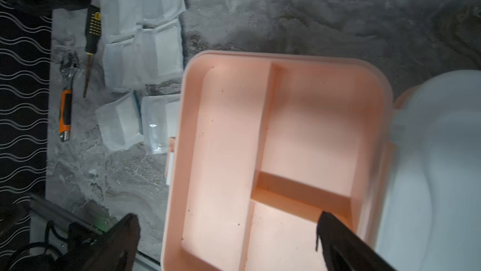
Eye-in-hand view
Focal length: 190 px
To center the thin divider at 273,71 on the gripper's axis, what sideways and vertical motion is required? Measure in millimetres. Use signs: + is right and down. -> (35, -49)
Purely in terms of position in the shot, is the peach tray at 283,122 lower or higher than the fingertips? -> Higher
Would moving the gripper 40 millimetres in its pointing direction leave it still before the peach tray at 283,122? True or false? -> True
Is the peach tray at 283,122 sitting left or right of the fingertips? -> right
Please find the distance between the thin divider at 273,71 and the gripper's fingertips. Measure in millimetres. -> 116
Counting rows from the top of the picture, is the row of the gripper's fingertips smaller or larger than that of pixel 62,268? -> Smaller
